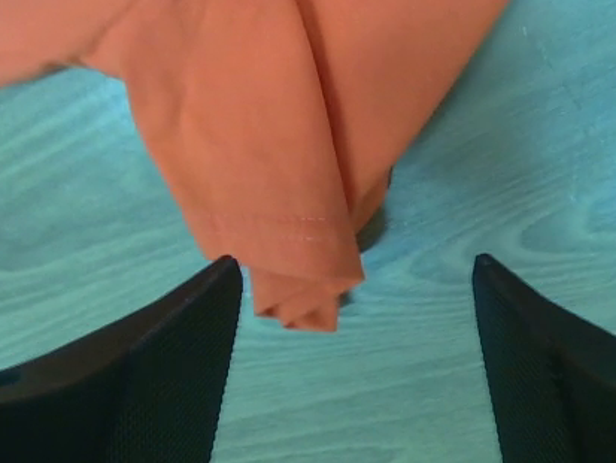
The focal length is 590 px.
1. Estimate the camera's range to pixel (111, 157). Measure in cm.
23.6 centimeters
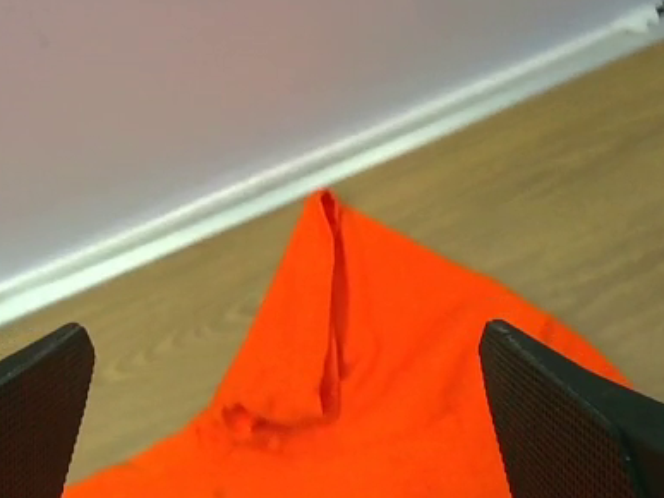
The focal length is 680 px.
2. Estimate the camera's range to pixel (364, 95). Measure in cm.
43.9 centimeters
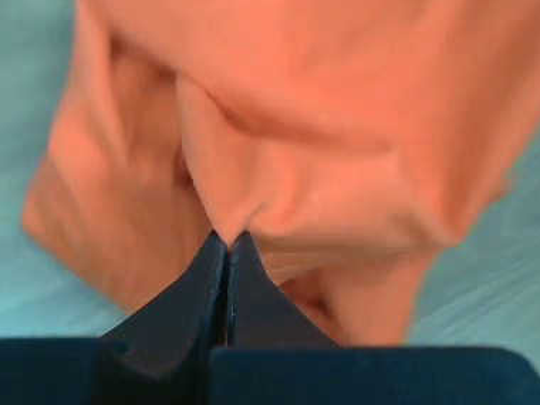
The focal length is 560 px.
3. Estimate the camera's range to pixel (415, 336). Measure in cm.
28.9 centimeters
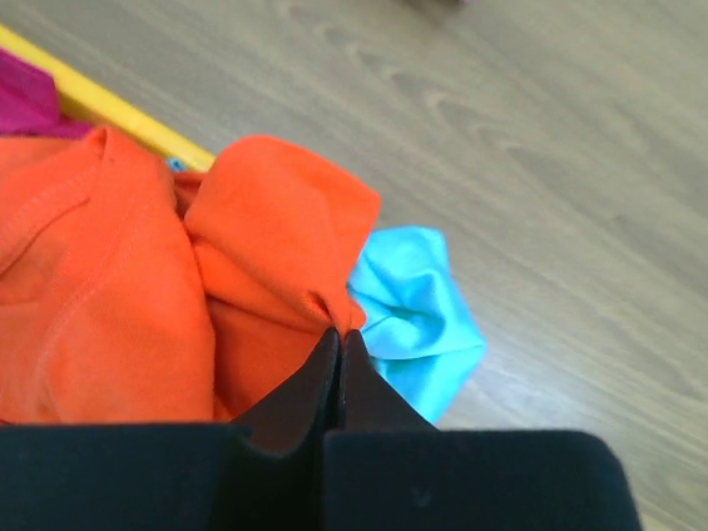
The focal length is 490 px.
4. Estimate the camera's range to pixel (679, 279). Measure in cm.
35.6 centimeters
